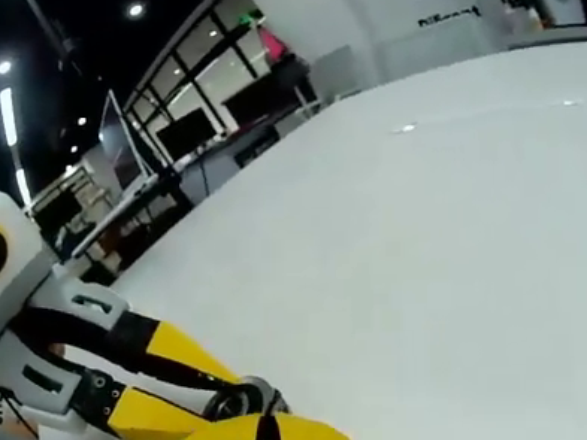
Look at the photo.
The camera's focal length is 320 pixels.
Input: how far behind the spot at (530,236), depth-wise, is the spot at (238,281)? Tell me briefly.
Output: 129 millimetres.
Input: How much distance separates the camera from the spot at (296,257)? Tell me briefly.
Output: Maybe 264 millimetres.
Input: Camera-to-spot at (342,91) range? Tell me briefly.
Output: Close to 2102 millimetres.
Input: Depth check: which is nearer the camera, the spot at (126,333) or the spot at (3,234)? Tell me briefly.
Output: Going with the spot at (3,234).
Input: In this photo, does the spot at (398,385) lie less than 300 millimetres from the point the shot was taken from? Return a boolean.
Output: true
